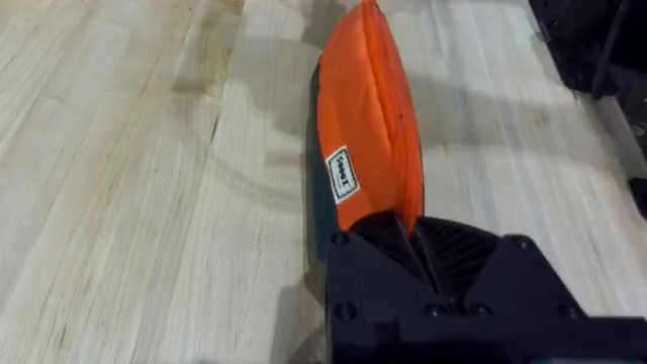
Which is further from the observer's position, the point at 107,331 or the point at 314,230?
the point at 314,230

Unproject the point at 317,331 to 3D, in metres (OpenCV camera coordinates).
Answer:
(-0.002, 0.096, 0.244)

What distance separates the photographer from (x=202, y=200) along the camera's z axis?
0.895 ft

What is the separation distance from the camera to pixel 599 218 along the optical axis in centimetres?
34.4

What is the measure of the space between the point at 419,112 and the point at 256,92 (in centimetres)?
16.0

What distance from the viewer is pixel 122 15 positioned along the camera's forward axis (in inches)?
13.77

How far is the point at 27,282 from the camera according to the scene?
0.22 metres

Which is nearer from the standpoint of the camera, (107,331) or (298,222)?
(107,331)

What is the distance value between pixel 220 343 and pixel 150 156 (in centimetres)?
14.9

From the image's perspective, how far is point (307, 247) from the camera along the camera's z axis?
271 millimetres

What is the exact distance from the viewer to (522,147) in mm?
371

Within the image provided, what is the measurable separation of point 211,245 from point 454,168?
22.3 cm

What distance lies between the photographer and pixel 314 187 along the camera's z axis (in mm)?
295

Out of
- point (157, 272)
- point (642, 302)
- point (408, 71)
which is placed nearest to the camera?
point (157, 272)

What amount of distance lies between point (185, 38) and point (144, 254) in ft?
0.70

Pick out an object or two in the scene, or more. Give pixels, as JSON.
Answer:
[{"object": "small white label", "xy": [344, 173]}]

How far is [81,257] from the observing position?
23.7cm

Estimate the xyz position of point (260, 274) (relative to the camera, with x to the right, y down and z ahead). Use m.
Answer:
(-0.042, 0.061, 0.255)
